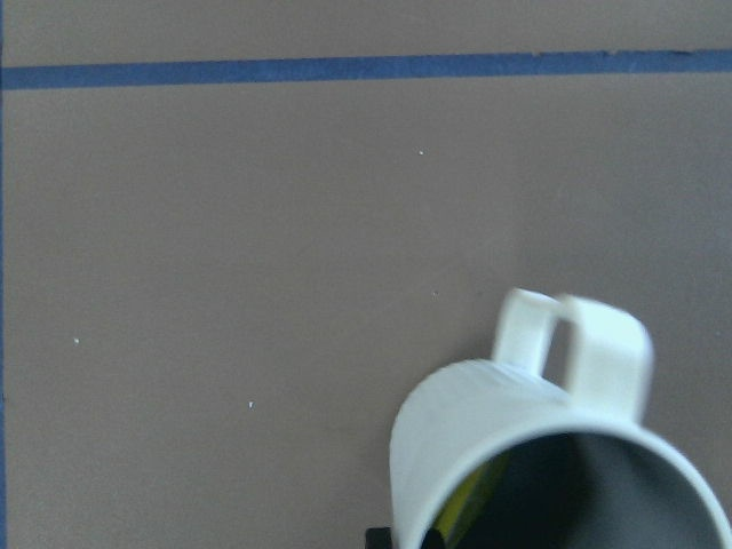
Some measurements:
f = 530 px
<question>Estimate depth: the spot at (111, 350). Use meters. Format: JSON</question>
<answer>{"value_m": 0.229}</answer>
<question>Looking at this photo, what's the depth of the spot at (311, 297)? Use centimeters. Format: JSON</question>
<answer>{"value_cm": 22.9}</answer>
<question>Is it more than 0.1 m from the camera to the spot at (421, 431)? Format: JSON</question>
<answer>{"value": true}</answer>
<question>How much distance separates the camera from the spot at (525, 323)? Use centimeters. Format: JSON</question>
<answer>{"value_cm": 22.8}</answer>
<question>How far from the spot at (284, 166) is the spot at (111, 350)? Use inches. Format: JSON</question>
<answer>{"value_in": 4.3}</answer>
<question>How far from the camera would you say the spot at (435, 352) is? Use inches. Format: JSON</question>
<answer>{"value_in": 9.0}</answer>
